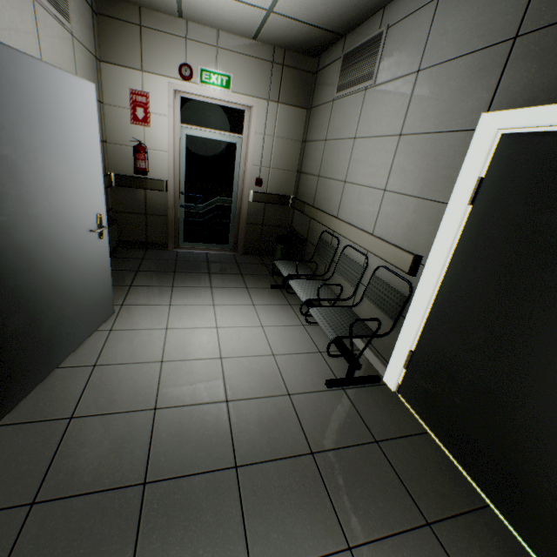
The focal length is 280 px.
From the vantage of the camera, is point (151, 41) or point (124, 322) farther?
point (151, 41)

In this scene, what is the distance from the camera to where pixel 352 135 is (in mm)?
3312

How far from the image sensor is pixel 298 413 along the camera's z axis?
210cm

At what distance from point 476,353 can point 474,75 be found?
1.86 metres

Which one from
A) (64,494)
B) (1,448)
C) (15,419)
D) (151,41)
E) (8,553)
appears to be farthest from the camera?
(151,41)

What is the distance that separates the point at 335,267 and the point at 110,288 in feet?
8.08

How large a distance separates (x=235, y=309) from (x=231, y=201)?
2.46 meters

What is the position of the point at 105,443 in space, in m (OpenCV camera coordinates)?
(-1.05, 1.00, 1.69)

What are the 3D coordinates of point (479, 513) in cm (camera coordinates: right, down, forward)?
(118, 138, 164)

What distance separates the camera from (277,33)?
3.72 meters

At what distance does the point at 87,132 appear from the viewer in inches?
83.3

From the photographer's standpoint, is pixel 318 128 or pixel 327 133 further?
pixel 318 128

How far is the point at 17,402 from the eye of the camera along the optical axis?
5.90 feet

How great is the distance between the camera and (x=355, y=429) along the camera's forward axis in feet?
6.73

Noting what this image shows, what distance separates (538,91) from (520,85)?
0.43 ft

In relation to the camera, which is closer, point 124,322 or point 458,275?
point 458,275

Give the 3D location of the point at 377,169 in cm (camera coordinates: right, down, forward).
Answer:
(101, -112, 284)

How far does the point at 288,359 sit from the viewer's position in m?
2.68

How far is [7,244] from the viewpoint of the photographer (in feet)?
5.17

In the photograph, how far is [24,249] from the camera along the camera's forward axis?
66.8 inches

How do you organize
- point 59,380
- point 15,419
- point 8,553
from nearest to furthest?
1. point 8,553
2. point 15,419
3. point 59,380

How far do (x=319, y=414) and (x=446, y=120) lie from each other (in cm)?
241

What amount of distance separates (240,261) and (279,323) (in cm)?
204
